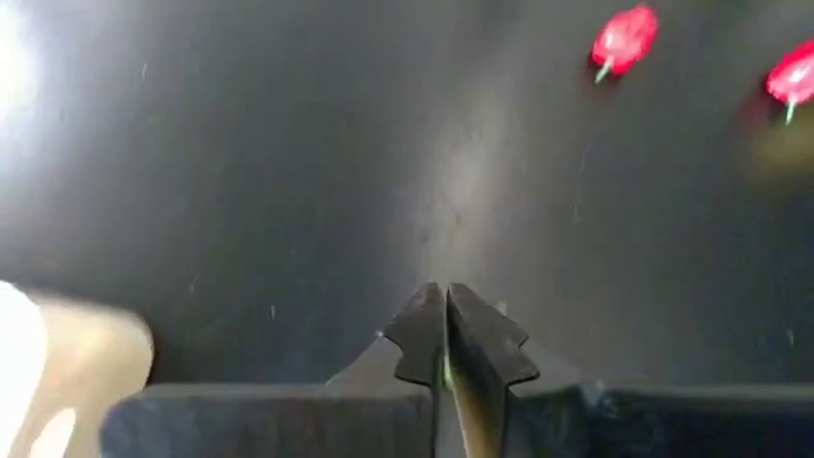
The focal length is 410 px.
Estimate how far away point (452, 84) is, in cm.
24.7
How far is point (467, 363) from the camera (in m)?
0.078
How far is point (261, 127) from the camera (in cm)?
23.8
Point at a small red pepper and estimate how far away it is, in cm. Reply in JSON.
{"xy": [623, 43], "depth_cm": 23.6}
